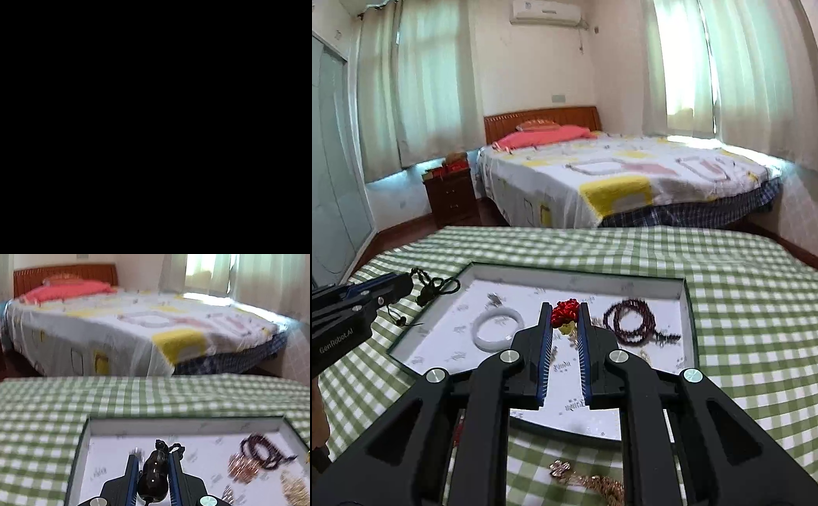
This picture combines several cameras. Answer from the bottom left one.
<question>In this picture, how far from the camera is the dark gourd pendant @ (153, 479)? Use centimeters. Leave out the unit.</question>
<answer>10</answer>
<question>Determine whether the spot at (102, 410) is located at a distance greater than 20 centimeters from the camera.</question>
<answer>Yes.</answer>
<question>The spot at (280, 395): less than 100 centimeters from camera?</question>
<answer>Yes.</answer>
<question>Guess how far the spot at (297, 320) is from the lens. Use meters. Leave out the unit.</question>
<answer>1.40</answer>
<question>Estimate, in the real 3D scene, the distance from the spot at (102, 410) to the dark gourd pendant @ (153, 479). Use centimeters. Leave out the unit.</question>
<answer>29</answer>
